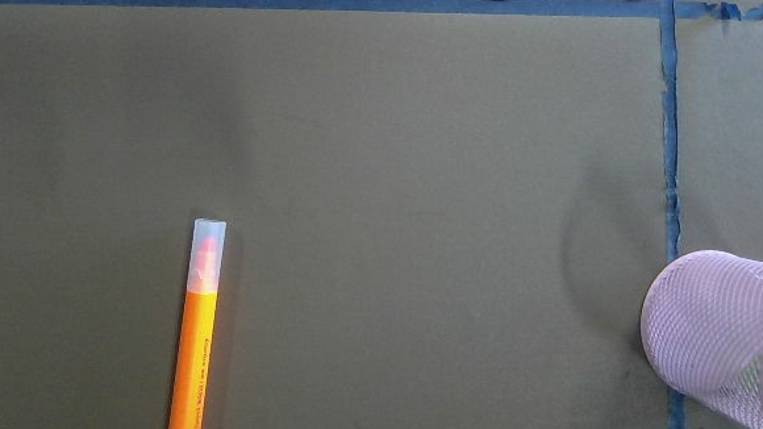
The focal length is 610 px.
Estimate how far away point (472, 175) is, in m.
0.33
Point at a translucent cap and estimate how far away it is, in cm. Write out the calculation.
Pixel: (208, 233)
Endpoints: (201, 292), (210, 220)
Size in the image = sqrt((210 - 201)^2 + (292 - 220)^2) = 73 px
True size: about 3.6 cm
Distance from the camera = focal length * true size / size in the image = 610 * 3.6 / 73 = 30.1 cm
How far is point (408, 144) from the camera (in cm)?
33.2
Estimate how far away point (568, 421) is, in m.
0.33
